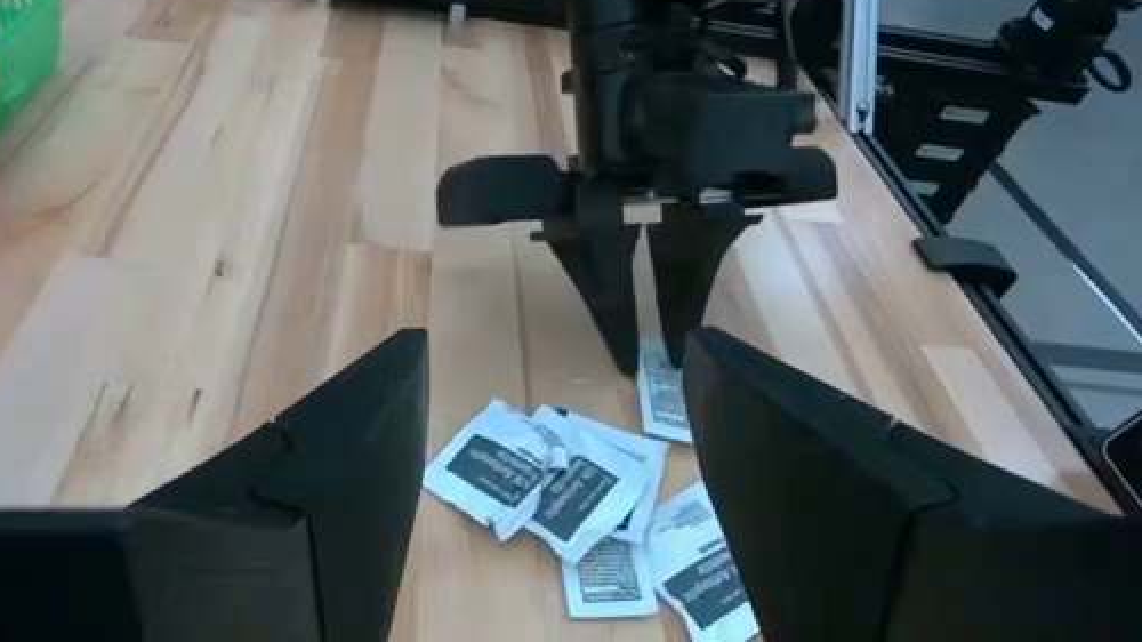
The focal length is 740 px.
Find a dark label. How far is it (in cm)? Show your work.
Location: (485, 462)
Endpoints: (462, 449), (528, 491)
Apparent size = sqrt((528 - 462)^2 + (491 - 449)^2) = 78 px
True size: about 3.1 cm
Depth = focal length * true size / apparent size = 740 * 3.1 / 78 = 29.4 cm
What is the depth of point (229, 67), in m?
0.50
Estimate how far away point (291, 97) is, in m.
0.48
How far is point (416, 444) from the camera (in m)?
0.10
